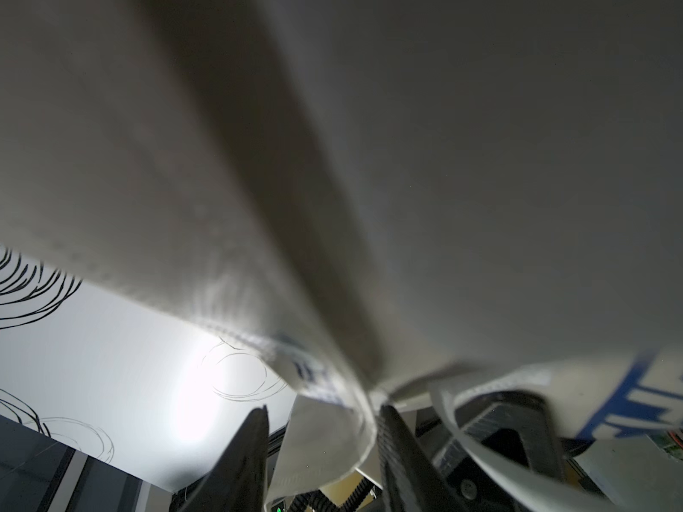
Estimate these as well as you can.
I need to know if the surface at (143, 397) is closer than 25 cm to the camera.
no
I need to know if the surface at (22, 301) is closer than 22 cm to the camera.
no
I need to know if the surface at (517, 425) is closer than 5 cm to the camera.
no
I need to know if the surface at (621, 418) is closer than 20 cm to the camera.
yes
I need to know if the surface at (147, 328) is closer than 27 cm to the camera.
no
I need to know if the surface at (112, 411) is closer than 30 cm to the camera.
no
